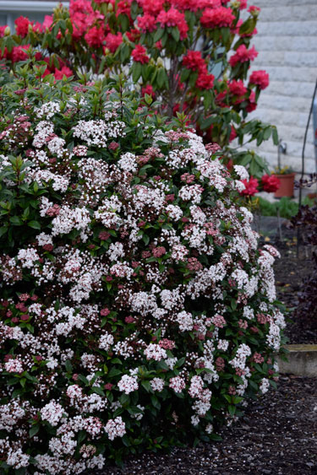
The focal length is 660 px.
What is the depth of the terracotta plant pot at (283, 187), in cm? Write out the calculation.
Endpoints: (284, 174), (284, 197)
True size ≈ 31.7 cm
Size in the image = 197 - 174 = 23 px
Depth = focal length * true size / size in the image = 660 * 31.7 / 23 = 909.7 cm
